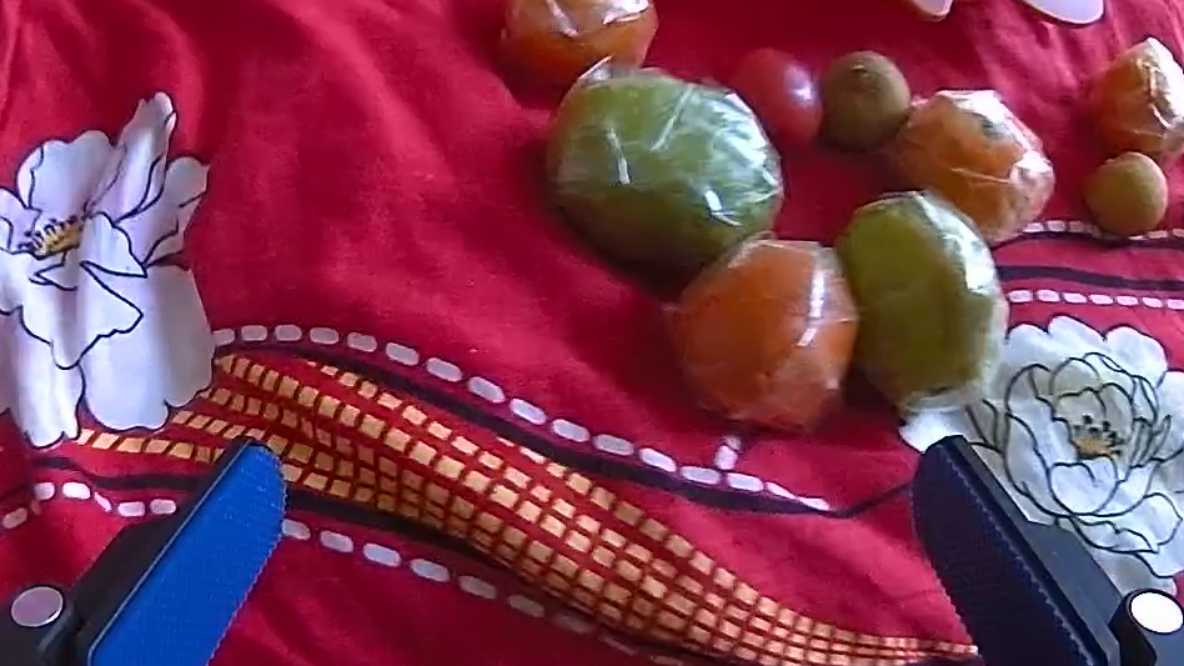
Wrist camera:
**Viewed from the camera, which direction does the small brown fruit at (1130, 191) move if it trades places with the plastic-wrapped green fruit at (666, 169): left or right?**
Left.

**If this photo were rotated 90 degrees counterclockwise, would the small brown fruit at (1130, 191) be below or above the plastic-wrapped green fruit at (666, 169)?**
Above.

